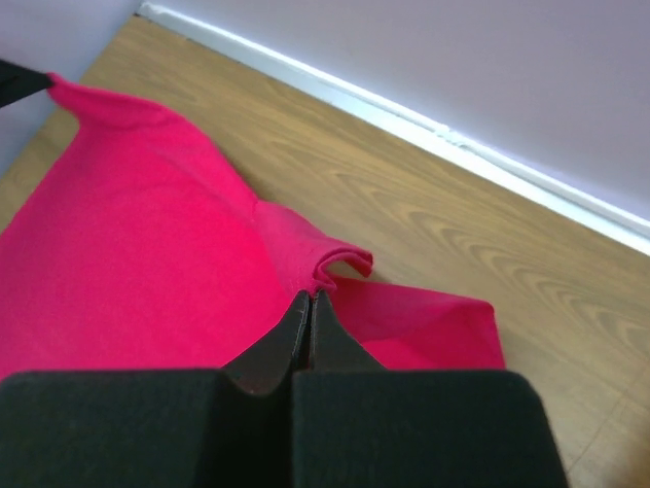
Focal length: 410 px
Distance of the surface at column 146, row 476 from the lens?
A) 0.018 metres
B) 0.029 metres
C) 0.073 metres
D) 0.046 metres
B) 0.029 metres
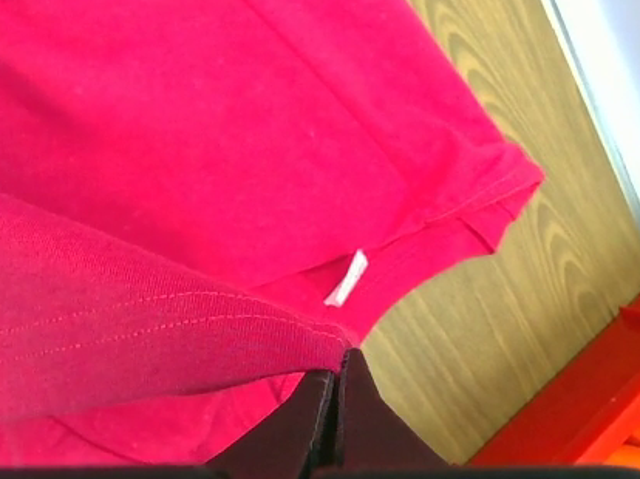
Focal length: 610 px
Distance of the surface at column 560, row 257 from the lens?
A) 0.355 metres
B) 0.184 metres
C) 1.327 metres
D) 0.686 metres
A) 0.355 metres
